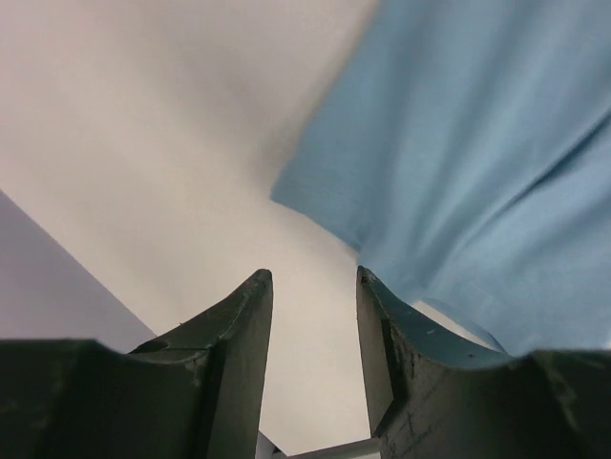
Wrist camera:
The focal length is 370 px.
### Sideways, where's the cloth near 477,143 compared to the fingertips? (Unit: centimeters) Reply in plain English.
Centering the tool tip on the cloth near 477,143 calls for a sideways translation of 8.4cm to the right.

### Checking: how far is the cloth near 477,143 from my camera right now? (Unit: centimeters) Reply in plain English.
From where the picture was taken, the cloth near 477,143 is about 19.1cm away.

